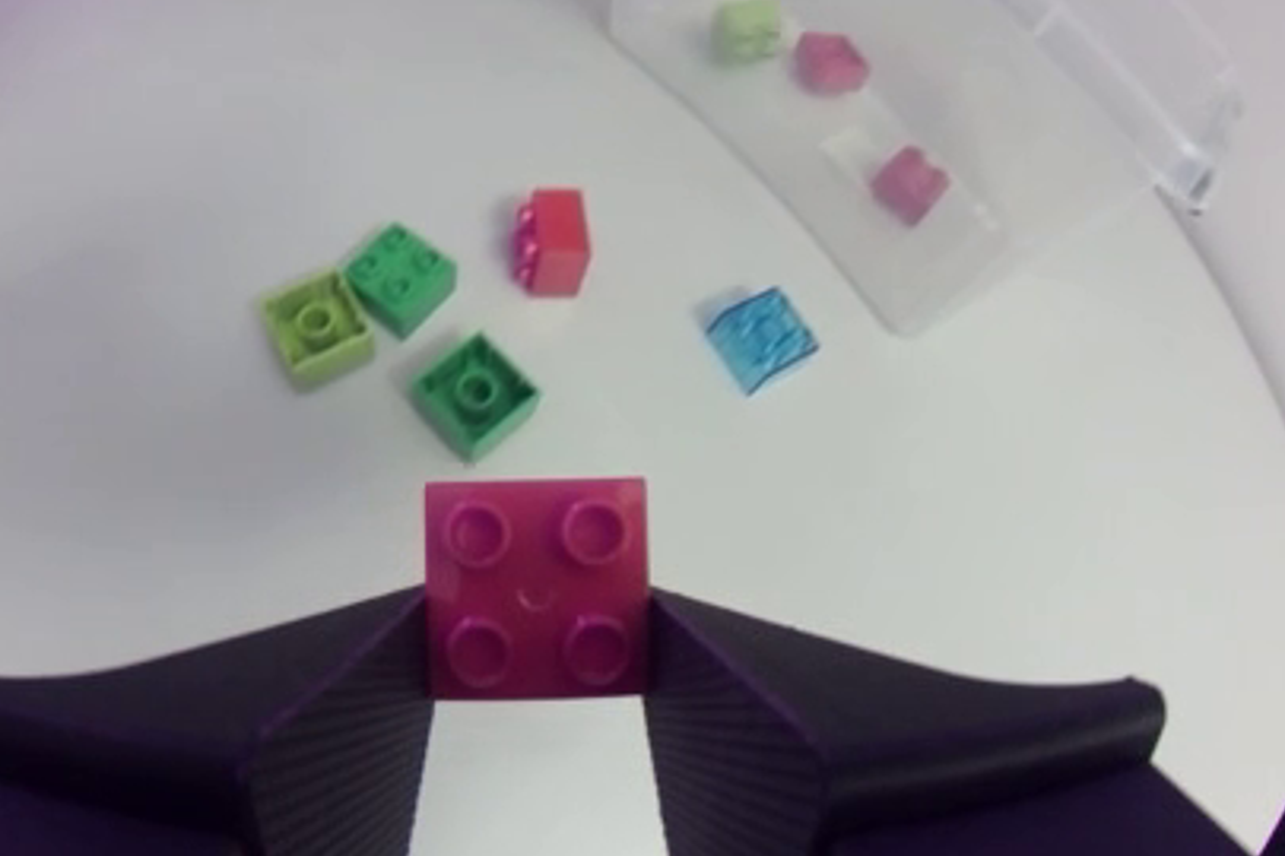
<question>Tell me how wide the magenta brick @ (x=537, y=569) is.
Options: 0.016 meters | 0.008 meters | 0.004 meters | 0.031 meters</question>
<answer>0.031 meters</answer>
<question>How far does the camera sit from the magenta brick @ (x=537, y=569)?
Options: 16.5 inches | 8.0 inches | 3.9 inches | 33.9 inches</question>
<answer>3.9 inches</answer>
